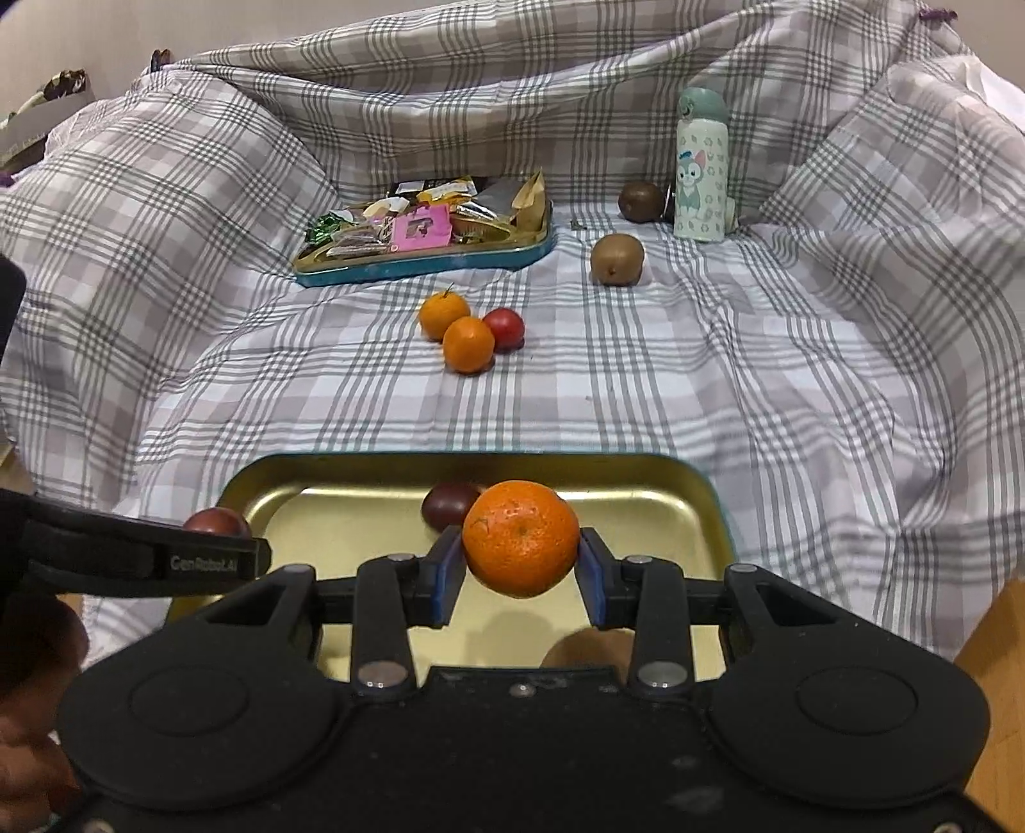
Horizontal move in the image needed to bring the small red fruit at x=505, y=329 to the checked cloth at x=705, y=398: right.
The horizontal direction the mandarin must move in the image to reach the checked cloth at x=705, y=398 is right.
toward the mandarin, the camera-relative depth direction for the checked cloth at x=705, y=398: closer
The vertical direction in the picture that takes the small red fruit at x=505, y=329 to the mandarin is down.
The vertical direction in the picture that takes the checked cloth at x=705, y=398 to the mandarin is down.
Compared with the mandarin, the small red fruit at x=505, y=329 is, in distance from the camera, farther.
